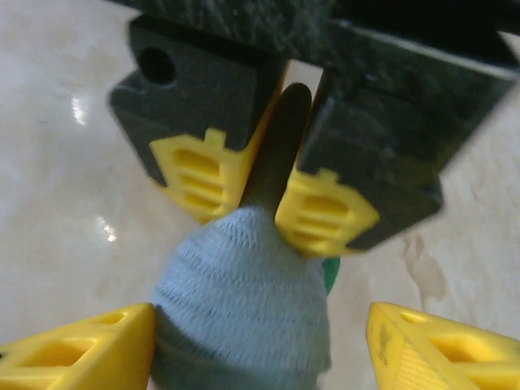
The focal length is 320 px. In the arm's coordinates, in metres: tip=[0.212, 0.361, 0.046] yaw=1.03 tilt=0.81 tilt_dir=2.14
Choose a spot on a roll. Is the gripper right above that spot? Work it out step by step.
Roll: at (244, 309)
Going straight down, the gripper lands at: (262, 319)
Offset right in the picture ≈ -0.011 m
Offset up in the picture ≈ 0.004 m
Picture right, in the arm's axes = (cos(yaw), sin(yaw)) = (cos(1.03), sin(1.03)) = (0.515, 0.857)
Picture up, in the arm's axes = (-sin(yaw), cos(yaw)) = (-0.857, 0.515)
Move = offset right × picture right + offset up × picture up = -0.011 × (0.515, 0.857) + 0.004 × (-0.857, 0.515) = (-0.009, -0.007) m
Goal = tip + move = (0.212, 0.361) + (-0.009, -0.007) = (0.203, 0.354) m
Distance to move = √((-0.009)² + (-0.007)²) = 0.011 m
Lined up (within 0.02 m)? 0.011 < 0.02, so yes
